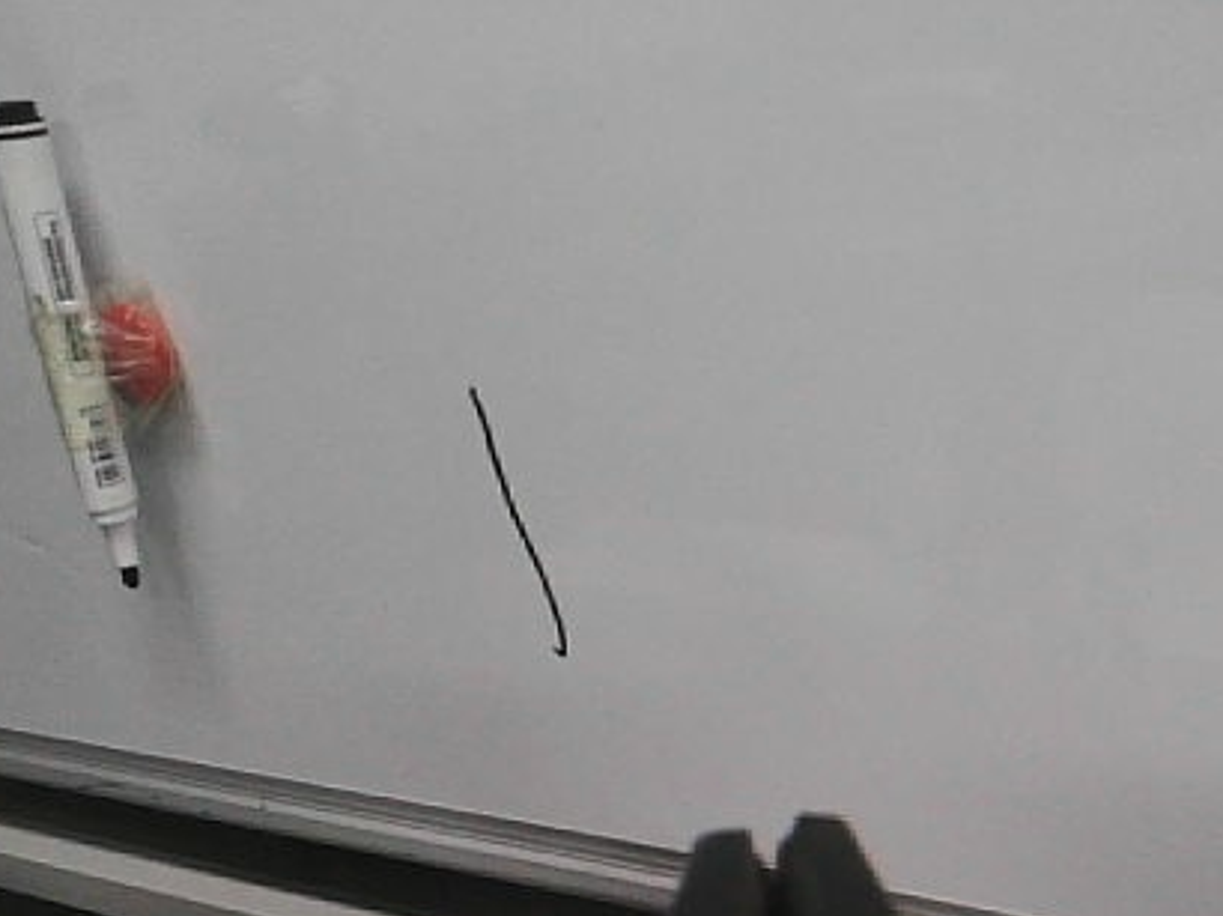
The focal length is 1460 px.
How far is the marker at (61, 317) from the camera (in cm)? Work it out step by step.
Real size ~ 13.6 cm
Edge pixels: (8, 102), (129, 586)
Size in pixels = sqrt((129 - 8)**2 + (586 - 102)**2) = 499 px
Depth = focal length * real size / size in pixels = 1460 * 13.6 / 499 = 39.8 cm
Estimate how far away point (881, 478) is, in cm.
33.2
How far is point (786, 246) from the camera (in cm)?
32.0
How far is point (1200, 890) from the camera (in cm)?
33.9
